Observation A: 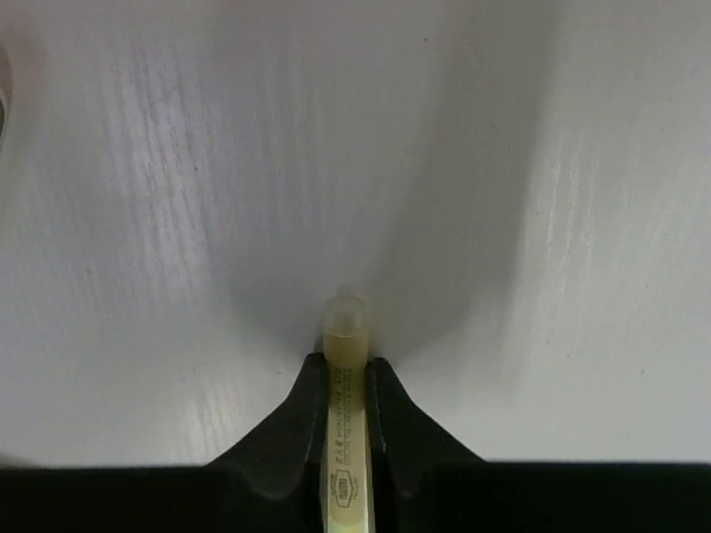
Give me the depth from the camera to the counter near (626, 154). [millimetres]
It's about 116 mm away.
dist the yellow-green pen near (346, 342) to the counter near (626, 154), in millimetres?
My estimate is 77 mm.
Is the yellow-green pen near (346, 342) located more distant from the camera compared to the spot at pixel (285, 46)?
Yes
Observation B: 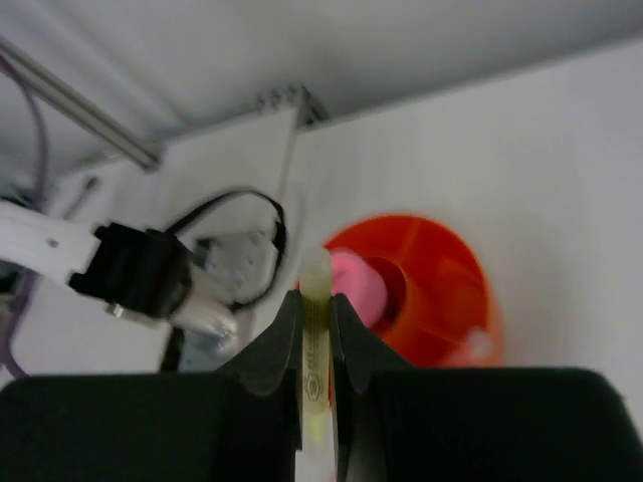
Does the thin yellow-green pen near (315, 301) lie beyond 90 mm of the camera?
Yes
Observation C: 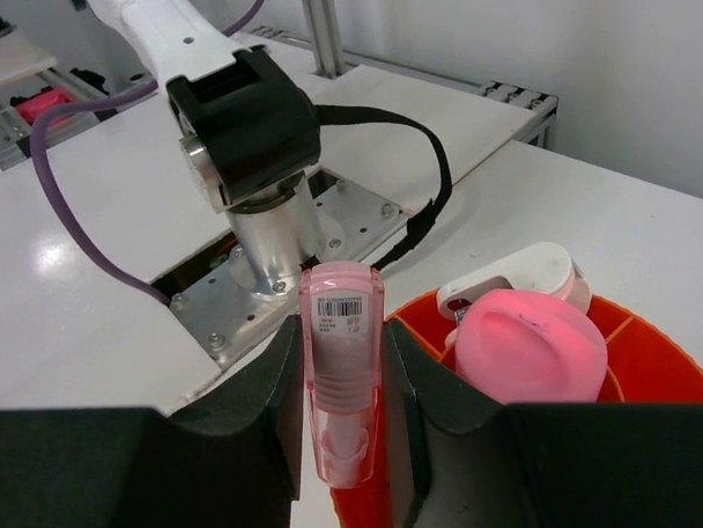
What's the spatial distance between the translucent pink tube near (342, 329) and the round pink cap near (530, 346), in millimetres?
It's about 53 mm.
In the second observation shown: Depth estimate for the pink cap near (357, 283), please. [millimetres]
Somewhere near 226 mm.
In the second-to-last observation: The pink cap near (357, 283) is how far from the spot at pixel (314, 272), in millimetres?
93 mm
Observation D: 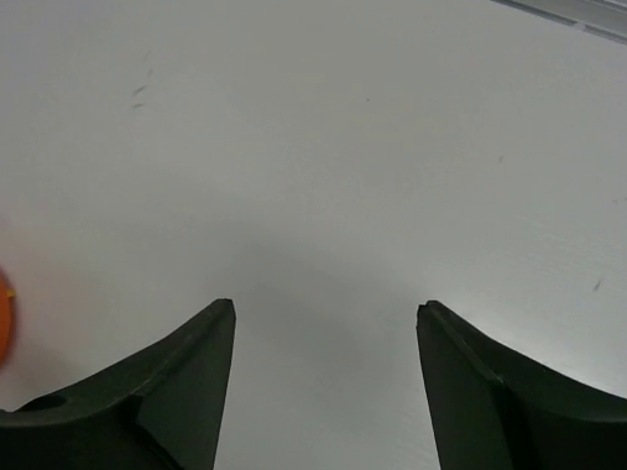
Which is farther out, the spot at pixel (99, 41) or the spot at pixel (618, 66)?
The spot at pixel (99, 41) is deeper.
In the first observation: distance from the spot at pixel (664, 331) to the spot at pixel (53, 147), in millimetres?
About 154 mm, straight-line.
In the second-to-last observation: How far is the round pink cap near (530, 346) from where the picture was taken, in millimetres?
Around 123 mm.
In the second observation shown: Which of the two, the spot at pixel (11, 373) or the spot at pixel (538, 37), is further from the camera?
The spot at pixel (11, 373), it's more distant.
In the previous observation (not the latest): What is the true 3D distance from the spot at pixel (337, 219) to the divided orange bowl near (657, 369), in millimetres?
Estimated: 272 mm.
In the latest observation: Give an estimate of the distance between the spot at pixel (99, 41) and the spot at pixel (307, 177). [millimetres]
They're about 281 mm apart.
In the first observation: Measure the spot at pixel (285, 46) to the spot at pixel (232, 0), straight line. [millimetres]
My estimate is 13 mm.
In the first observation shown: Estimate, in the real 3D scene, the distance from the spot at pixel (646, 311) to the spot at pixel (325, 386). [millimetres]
82 mm or so.
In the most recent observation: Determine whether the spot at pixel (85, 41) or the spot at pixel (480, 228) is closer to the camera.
The spot at pixel (480, 228) is in front.
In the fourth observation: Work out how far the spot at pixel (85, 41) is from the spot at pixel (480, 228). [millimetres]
Just about 453 mm.
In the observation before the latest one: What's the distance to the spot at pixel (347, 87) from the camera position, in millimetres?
Somewhere near 598 mm.
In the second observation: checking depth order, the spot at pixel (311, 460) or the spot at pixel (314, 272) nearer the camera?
The spot at pixel (314, 272) is closest.
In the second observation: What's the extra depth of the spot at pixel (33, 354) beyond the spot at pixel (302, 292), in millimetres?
By about 475 mm.
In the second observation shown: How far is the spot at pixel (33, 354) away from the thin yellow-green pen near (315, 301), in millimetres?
Approximately 680 mm.
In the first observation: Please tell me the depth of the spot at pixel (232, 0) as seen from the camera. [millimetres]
Maybe 106 mm.
